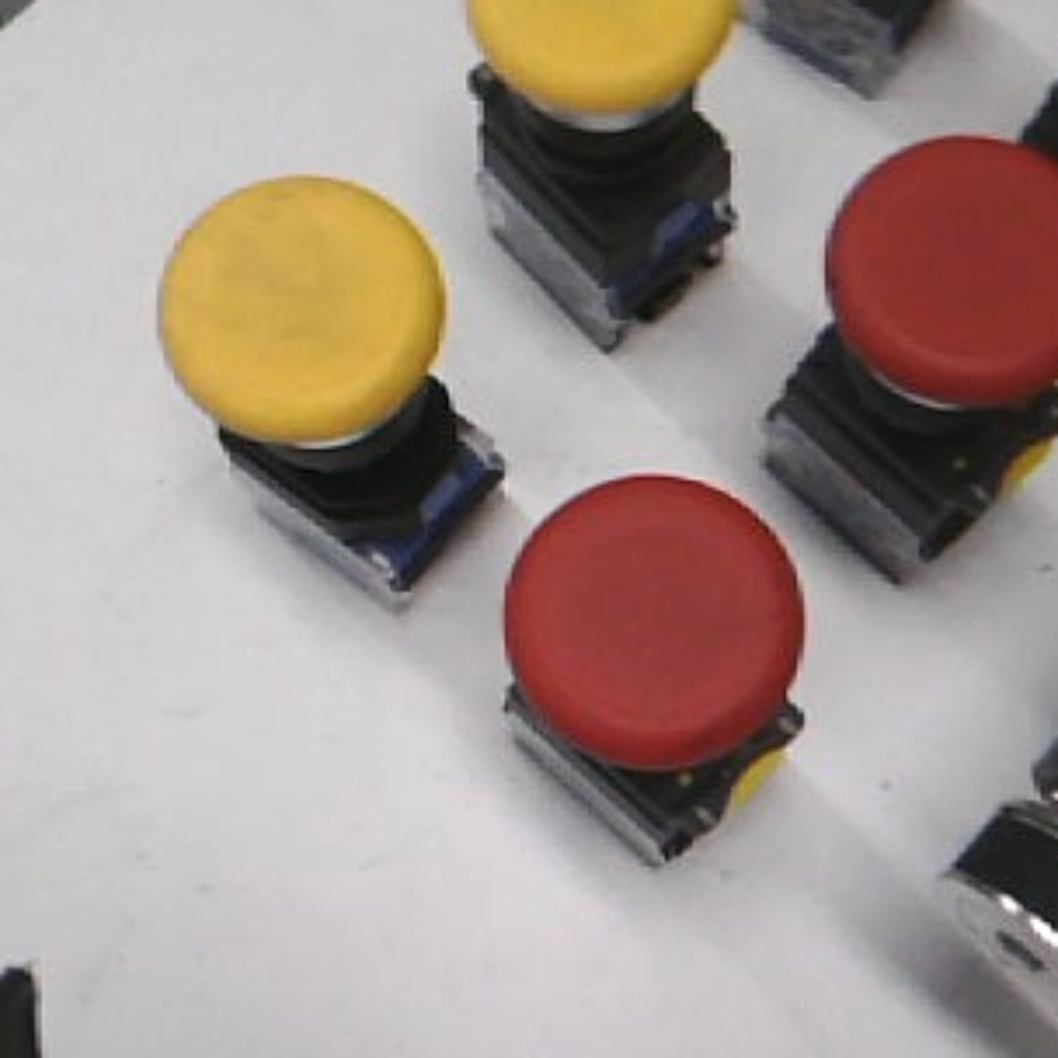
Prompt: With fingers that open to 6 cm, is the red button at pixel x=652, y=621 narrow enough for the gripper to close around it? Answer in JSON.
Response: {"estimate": true}

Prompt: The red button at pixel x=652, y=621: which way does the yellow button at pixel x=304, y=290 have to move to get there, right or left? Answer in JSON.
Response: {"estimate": "right"}

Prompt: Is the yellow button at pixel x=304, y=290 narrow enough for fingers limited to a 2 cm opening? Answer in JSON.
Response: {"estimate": false}

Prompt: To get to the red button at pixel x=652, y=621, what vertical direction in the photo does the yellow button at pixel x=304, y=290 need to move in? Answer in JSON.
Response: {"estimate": "down"}

